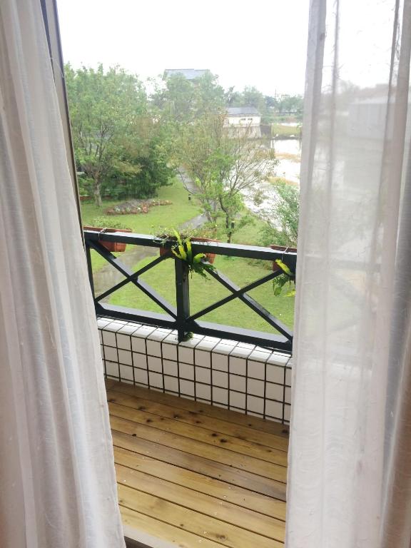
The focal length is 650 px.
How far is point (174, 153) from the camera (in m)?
3.955
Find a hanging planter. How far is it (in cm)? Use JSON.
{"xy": [185, 237], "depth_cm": 419.2}
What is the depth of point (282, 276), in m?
3.976
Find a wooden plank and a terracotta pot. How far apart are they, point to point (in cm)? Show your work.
Wooden plank: pixel (205, 409), depth: about 431.9 cm
Terracotta pot: pixel (110, 244), depth: about 441.9 cm
Gap in the image plane: about 128.4 cm
Depth gap = 441.9 - 431.9 = 10.0 cm
Straight-line distance = sqrt(gap in the image plane^2 + depth gap^2) = sqrt(128.4^2 + 10.0^2) = 128.8 cm
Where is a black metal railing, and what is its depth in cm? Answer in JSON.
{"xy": [183, 290], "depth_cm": 430.2}
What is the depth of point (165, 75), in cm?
380.2
